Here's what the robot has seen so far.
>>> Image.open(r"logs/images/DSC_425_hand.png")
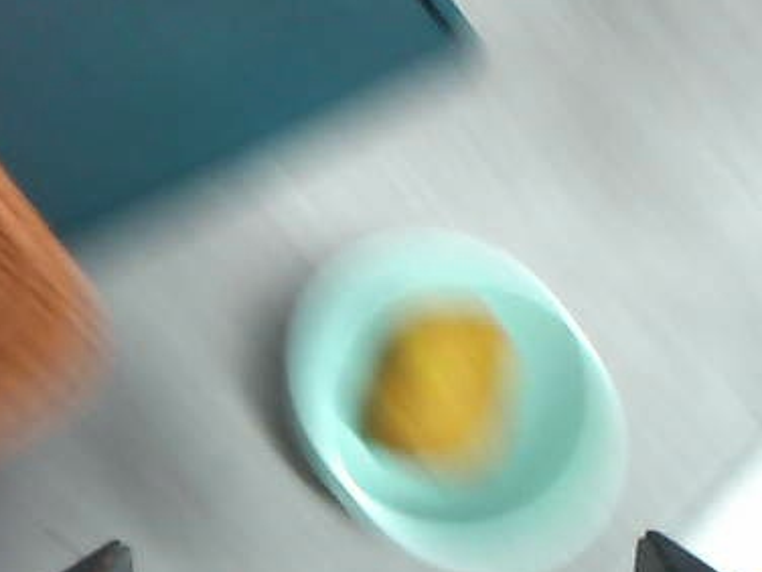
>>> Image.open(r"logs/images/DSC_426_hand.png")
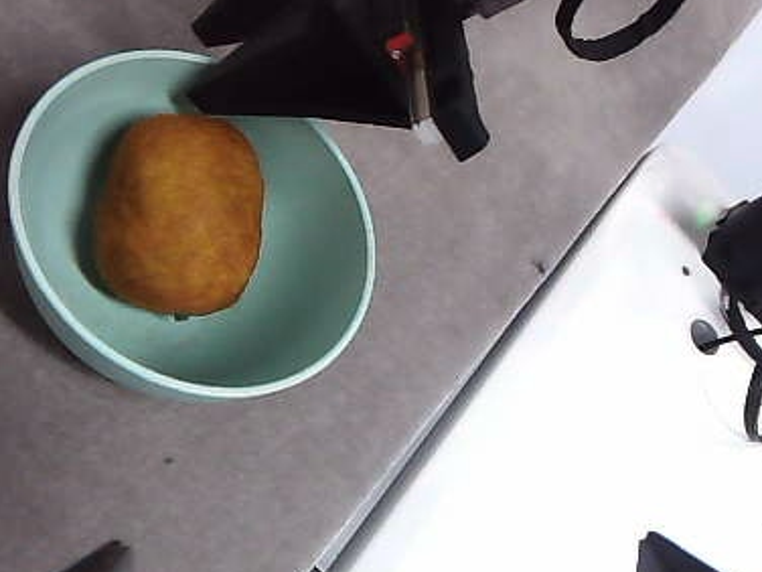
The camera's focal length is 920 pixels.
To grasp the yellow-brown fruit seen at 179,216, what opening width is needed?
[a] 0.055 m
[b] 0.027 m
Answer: a
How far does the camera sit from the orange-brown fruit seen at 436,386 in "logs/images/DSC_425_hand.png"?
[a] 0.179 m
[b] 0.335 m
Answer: b
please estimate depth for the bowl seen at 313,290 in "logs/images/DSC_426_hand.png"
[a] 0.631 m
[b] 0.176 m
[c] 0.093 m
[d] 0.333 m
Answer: d
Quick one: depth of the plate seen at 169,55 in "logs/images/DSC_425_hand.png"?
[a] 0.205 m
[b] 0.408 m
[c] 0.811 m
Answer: b
